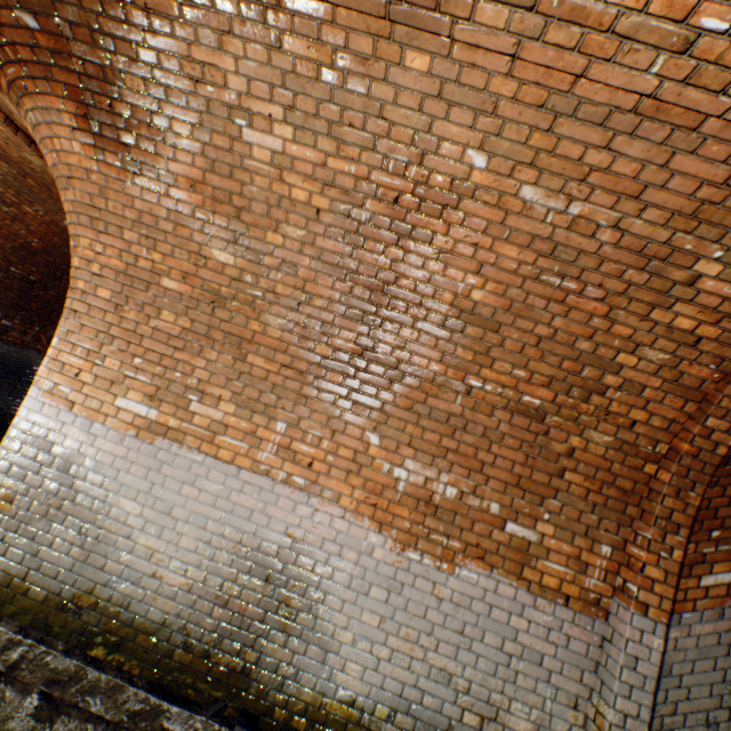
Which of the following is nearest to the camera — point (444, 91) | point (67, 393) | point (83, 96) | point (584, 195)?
point (444, 91)

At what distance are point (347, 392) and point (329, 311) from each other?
2.28 feet

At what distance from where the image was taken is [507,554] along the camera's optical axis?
293 cm

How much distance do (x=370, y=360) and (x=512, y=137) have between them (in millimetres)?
1772

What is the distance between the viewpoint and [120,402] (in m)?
3.16

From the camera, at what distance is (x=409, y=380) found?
9.98 ft

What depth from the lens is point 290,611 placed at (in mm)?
2850

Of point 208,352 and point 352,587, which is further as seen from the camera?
point 208,352

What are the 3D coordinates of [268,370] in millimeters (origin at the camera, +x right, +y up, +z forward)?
(-831, -44, 3146)

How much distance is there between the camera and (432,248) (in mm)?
2635

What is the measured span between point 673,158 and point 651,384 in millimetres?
1574

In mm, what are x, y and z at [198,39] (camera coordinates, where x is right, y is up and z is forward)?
(-998, 1945, 2180)

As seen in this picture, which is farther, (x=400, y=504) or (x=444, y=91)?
(x=400, y=504)

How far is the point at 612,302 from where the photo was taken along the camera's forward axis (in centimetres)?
252

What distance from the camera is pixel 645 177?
2.00 metres

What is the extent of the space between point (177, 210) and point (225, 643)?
11.2ft

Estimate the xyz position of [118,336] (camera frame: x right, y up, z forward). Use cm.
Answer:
(-219, 26, 324)

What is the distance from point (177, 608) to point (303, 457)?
4.85 ft

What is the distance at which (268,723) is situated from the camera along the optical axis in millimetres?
2693

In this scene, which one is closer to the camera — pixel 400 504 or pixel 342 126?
pixel 342 126

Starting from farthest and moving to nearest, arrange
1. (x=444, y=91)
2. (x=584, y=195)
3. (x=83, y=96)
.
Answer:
1. (x=83, y=96)
2. (x=584, y=195)
3. (x=444, y=91)

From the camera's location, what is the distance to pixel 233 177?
272cm

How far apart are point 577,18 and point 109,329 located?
3755 mm
